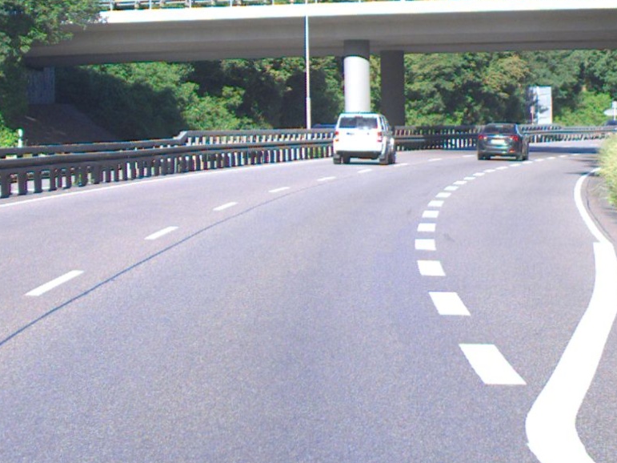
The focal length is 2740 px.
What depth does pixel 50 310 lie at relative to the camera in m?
19.5

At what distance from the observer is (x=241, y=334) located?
57.8 feet

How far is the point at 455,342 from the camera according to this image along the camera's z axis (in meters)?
17.7

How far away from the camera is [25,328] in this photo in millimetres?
17802

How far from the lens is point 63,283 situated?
22.1 metres

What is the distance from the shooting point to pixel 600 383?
15234 millimetres

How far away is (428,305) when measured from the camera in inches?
823

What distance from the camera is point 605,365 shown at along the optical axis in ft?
53.1
